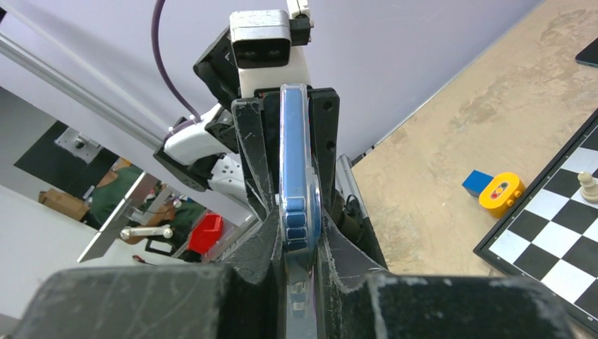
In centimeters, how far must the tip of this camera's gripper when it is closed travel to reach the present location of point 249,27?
14.3

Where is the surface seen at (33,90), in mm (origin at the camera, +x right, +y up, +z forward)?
(-776, 239, 866)

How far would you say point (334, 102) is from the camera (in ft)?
0.804

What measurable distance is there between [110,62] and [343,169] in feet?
2.193

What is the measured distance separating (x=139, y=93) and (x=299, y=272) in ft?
2.895

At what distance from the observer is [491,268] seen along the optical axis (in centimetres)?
41.5

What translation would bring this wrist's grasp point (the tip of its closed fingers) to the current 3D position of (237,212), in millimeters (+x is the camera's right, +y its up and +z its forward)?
(-220, -103, 862)

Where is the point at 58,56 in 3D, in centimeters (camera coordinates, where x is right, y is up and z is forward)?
(-63.3, 30.1, 77.9)

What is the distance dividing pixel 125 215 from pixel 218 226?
14.69 inches

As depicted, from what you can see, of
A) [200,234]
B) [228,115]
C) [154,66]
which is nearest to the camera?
[228,115]

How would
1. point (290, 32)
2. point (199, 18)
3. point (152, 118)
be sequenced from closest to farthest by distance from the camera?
point (290, 32) → point (199, 18) → point (152, 118)

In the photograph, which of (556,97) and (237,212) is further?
(237,212)

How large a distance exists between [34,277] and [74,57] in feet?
7.472

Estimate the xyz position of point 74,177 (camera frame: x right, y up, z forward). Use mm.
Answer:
(-808, -14, 1063)

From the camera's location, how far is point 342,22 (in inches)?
27.34

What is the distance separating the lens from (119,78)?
803mm

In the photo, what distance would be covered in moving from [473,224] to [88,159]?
120.9cm

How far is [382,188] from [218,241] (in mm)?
896

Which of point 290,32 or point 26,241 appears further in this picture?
point 26,241

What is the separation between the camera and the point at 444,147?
24.03 inches

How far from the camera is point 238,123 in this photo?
238 mm

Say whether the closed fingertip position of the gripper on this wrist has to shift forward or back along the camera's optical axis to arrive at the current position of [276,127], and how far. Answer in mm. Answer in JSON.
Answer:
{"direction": "forward", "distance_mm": 107}

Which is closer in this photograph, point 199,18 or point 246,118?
point 246,118

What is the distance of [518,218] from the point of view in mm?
406

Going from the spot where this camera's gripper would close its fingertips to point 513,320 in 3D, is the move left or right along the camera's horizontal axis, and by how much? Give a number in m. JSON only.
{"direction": "right", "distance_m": 0.023}

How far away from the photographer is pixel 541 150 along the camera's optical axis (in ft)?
1.495

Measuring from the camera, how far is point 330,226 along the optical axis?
4.40 inches
